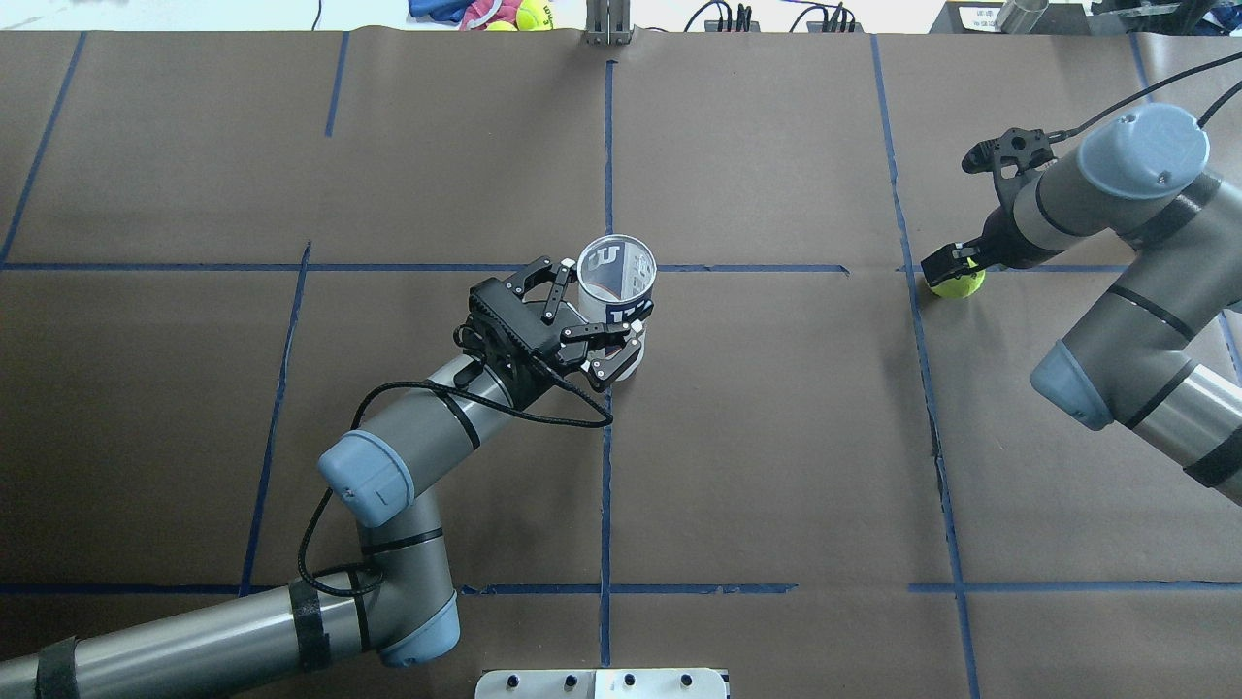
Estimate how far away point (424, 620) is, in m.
0.608
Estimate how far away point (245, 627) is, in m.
0.549
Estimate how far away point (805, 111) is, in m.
0.988
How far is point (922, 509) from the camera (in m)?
0.789
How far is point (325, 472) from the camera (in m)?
0.527
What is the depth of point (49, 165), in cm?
93.6
